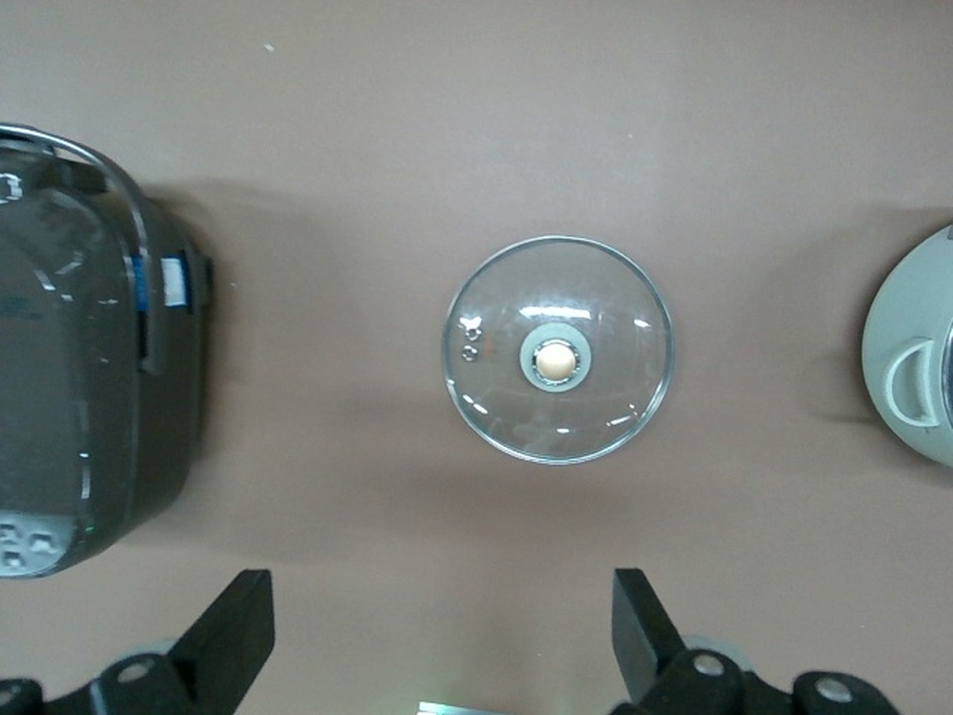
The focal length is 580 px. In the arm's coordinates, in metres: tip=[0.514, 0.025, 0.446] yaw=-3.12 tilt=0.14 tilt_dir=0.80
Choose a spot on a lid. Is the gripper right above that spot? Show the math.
Lid: pixel (560, 343)
Spot straight below the gripper: (515, 342)
Gap right in the image ≈ 0.047 m
Gap up in the image ≈ 0.003 m
Image right, in the arm's axes = (cos(yaw), sin(yaw)) = (cos(-3.12), sin(-3.12)) = (-1.000, -0.022)
Image up, in the arm's axes = (-sin(yaw), cos(yaw)) = (0.022, -1.000)
Move = gap right × image right + gap up × image up = 0.047 × (-1.000, -0.022) + 0.003 × (0.022, -1.000) = (-0.047, -0.004) m
New position = tip + move = (0.514, 0.025) + (-0.047, -0.004) = (0.467, 0.021) m
Length of the move = √((-0.047)² + (-0.004)²) = 0.047 m
Lined up (within 0.02 m)? 0.047 ≥ 0.02, so no
